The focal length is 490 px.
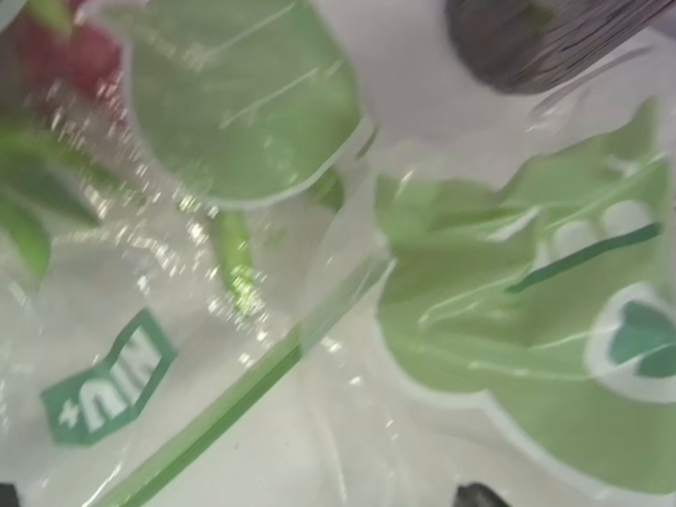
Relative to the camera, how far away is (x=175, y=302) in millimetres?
233

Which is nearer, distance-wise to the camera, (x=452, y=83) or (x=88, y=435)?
(x=88, y=435)

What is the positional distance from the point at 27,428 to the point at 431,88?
29.4 centimetres

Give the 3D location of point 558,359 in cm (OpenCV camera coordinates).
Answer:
(8.6, 4.0, 22.2)

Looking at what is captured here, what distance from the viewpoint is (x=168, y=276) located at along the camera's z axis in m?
0.23

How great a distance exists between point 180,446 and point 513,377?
14.0 cm

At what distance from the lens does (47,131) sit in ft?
0.54

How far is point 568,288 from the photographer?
8.72 inches

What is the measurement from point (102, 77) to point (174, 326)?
11.7 centimetres

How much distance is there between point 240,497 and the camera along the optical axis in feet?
0.79

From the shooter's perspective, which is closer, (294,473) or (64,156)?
(64,156)

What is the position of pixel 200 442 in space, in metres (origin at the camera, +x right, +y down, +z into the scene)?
(-0.058, 0.074, 0.200)

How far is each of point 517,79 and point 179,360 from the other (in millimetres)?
272

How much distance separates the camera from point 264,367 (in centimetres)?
22.4

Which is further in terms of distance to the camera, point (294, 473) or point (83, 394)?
point (294, 473)

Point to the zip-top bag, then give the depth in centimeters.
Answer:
(85, 287), 21.2 centimeters

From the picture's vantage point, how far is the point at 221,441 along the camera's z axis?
0.24 metres

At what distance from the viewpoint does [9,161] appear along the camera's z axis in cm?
16.5
